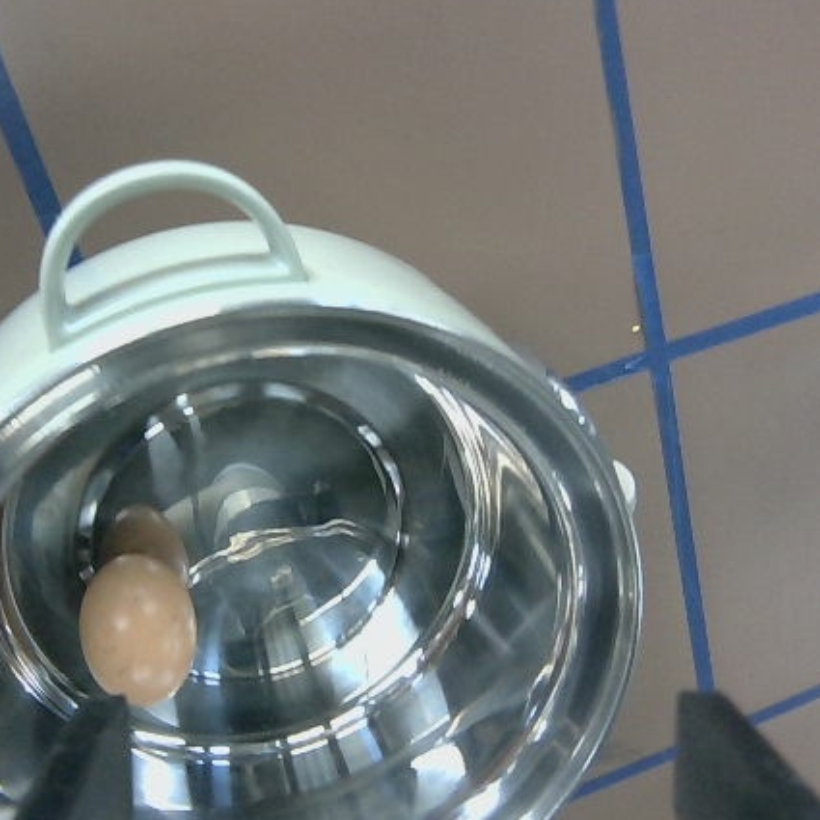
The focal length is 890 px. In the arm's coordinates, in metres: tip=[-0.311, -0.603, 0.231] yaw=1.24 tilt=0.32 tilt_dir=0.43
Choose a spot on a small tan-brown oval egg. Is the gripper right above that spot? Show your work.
Small tan-brown oval egg: pixel (136, 622)
Spot straight below the gripper: (247, 387)
Gap right in the picture ≈ -0.046 m
Gap up in the picture ≈ -0.069 m
Picture right, in the arm's axes = (cos(yaw), sin(yaw)) = (cos(1.24), sin(1.24)) = (0.325, 0.946)
Picture up, in the arm's axes = (-sin(yaw), cos(yaw)) = (-0.946, 0.325)
Move = gap right * picture right + gap up * picture up = -0.046 * (0.325, 0.946) + (-0.069) * (-0.946, 0.325) = (0.050, -0.066) m
New position = tip + move = (-0.311, -0.603) + (0.050, -0.066) = (-0.261, -0.669) m
Distance to move = sqrt(0.050^2 + (-0.066)^2) = 0.083 m
Lined up (within 0.02 m)? 0.083 >= 0.02, so no
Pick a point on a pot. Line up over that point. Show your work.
Pot: pixel (392, 498)
Spot straight below the gripper: (247, 387)
Gap right in the picture ≈ 0.058 m
Gap up in the picture ≈ -0.053 m
Picture right, in the arm's axes = (cos(yaw), sin(yaw)) = (cos(1.24), sin(1.24)) = (0.325, 0.946)
Picture up, in the arm's axes = (-sin(yaw), cos(yaw)) = (-0.946, 0.325)
Move = gap right * picture right + gap up * picture up = 0.058 * (0.325, 0.946) + (-0.053) * (-0.946, 0.325) = (0.069, 0.038) m
New position = tip + move = (-0.311, -0.603) + (0.069, 0.038) = (-0.242, -0.565) m
Distance to move = sqrt(0.069^2 + 0.038^2) = 0.079 m
Lined up to begin with (within 0.02 m)? 0.079 >= 0.02, so no
